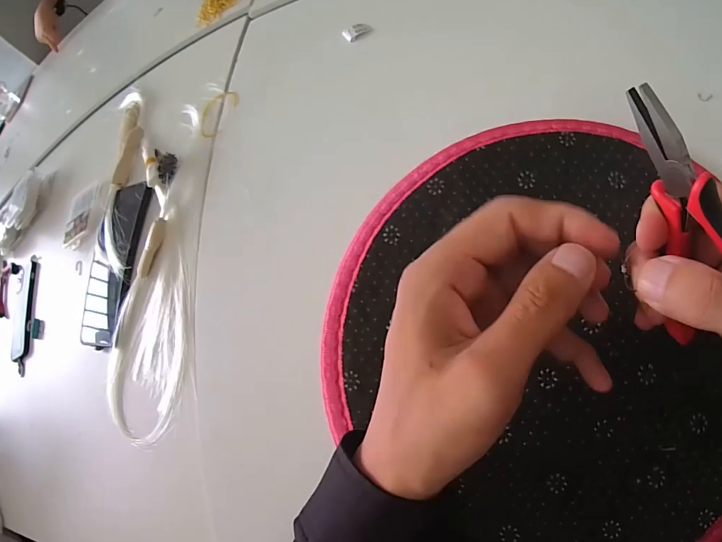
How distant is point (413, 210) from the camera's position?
0.275 m

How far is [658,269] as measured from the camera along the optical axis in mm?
128

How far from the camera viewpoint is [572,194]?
0.243 metres

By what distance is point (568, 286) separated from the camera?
0.140 m

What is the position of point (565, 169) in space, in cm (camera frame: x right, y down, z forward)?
(12.4, -6.8, 24.9)

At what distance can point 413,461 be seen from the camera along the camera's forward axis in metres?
0.146

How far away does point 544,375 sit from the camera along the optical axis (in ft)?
0.713

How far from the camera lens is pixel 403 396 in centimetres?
15.2

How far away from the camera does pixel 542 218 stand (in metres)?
0.154

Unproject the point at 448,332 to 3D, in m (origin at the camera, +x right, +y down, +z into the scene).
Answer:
(0.031, 0.022, 0.152)

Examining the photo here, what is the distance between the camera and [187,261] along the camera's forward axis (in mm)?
359
